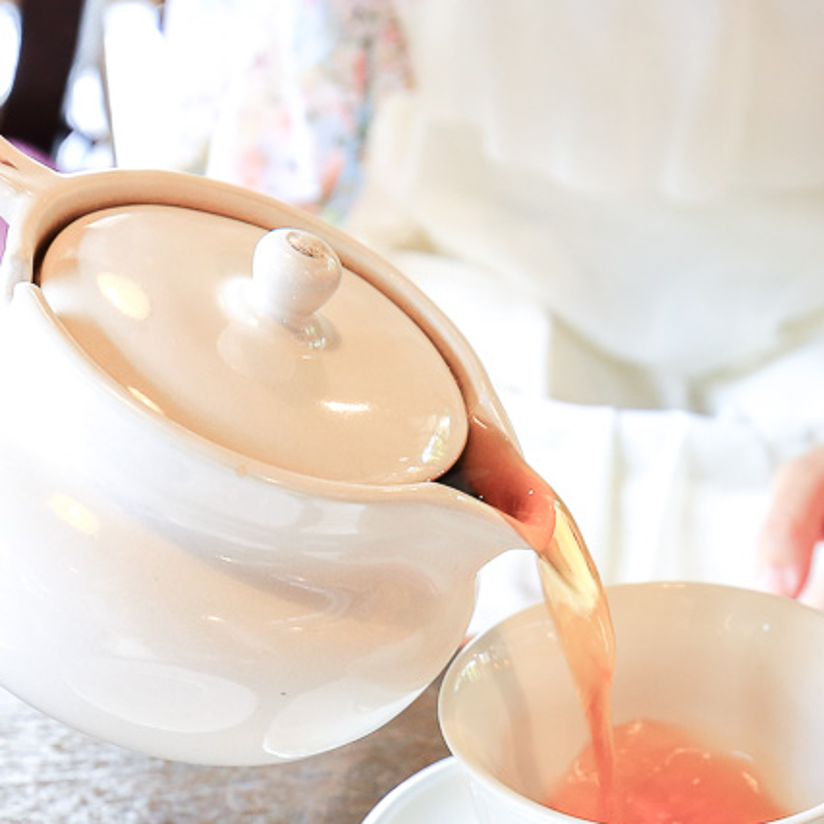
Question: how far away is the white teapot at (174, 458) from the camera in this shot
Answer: 41.7 centimetres or so.

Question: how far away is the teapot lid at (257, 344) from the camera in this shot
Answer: 43.8 centimetres or so.

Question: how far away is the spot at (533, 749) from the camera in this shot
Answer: 53.6 centimetres or so.

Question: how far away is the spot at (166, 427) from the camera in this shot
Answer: 41.6 centimetres or so.

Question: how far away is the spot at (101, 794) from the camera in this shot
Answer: 58.6 centimetres or so.

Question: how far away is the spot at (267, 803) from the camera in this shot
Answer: 58.3 centimetres or so.

